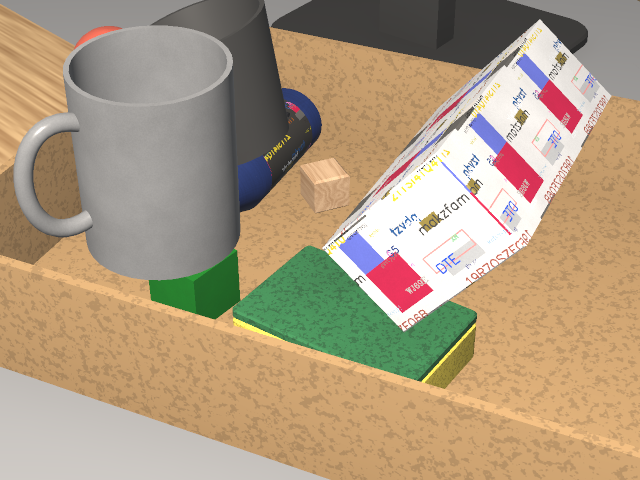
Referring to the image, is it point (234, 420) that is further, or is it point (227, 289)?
point (227, 289)

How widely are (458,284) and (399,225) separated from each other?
0.041 metres

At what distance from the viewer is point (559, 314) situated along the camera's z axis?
2.234 feet

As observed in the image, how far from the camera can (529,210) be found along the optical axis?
580 mm

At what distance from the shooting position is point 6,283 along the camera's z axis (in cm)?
61.1

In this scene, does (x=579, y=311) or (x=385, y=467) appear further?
(x=579, y=311)

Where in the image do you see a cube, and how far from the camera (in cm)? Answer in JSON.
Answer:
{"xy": [325, 185], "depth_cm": 75.6}

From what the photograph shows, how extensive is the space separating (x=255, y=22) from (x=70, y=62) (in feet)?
0.378

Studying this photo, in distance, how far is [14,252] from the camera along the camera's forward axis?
704 mm

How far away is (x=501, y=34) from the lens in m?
0.961

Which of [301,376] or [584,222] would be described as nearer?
[301,376]

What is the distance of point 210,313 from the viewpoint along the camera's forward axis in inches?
26.53

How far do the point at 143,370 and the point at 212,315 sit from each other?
0.083 meters

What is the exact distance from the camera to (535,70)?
0.656m

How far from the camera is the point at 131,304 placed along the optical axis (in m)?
0.578

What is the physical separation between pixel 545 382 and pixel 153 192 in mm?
229

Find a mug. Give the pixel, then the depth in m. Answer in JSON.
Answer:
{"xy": [146, 152], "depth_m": 0.602}

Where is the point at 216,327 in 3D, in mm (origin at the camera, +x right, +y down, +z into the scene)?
(-49, 41, 561)

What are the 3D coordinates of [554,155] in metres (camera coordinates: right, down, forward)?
(0.122, -0.044, 0.621)
